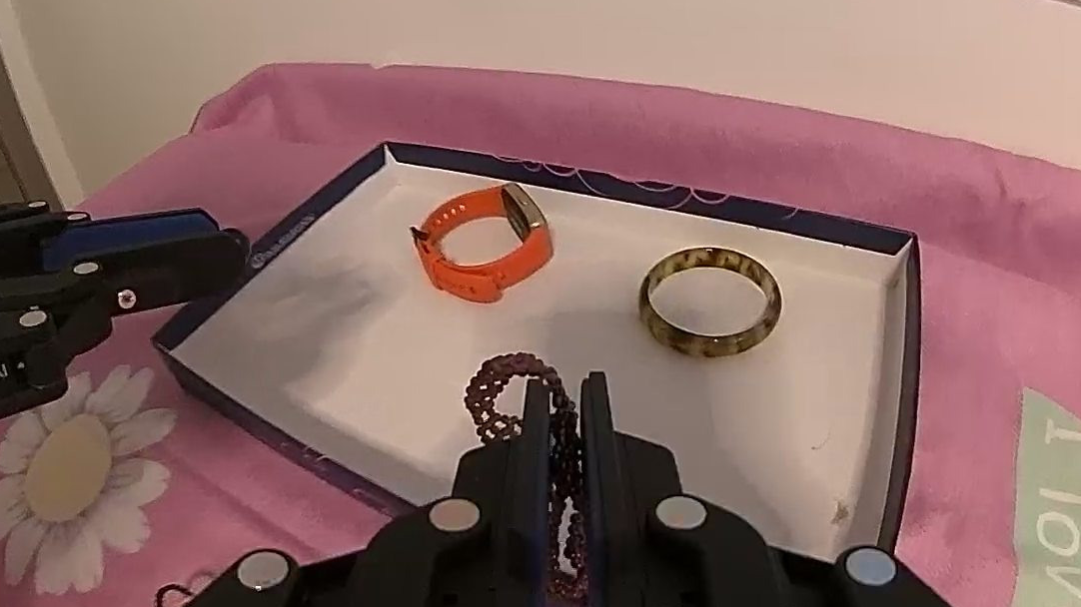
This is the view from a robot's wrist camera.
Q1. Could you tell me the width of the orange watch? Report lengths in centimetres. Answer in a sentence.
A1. The estimated width of the orange watch is 6.2 centimetres.

